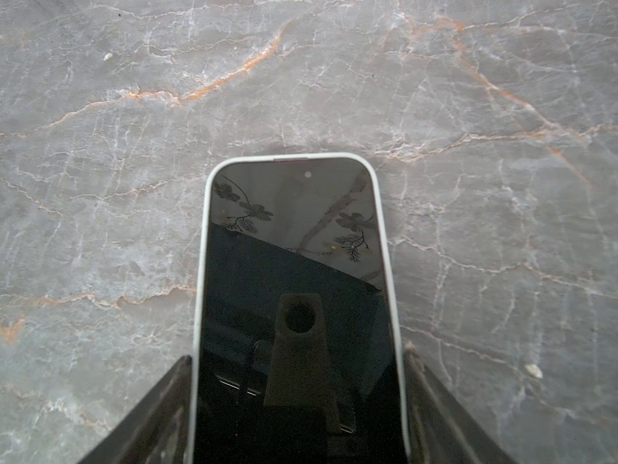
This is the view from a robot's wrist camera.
- Measure the straight-line distance from pixel x=257, y=179 to pixel x=568, y=256. Measure in cm.
= 13.1
- In this picture, how far from the camera is pixel x=568, y=256 (cm)?
= 10.4
- For this image, determine the depth of pixel x=203, y=235. Measure in cm.
= 13.0
